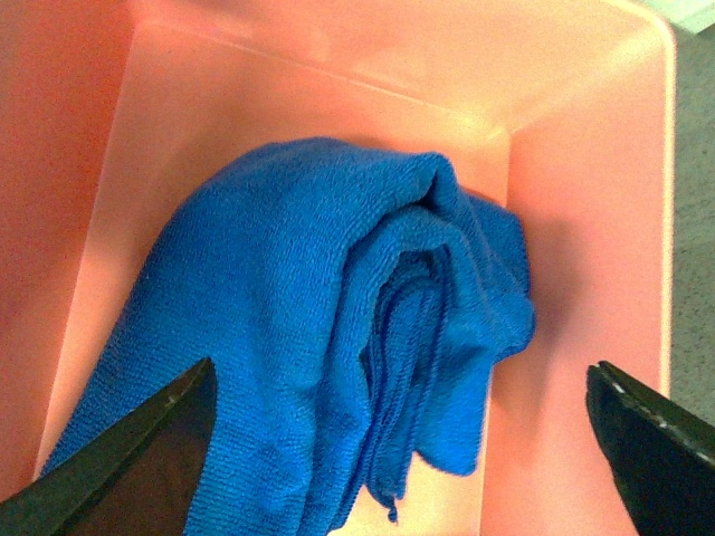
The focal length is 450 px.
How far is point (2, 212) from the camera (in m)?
0.140
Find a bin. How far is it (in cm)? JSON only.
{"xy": [581, 268], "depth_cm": 20.5}
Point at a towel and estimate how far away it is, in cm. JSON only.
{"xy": [335, 334], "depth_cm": 16.9}
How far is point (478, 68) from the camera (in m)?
0.227
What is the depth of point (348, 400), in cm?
17.2
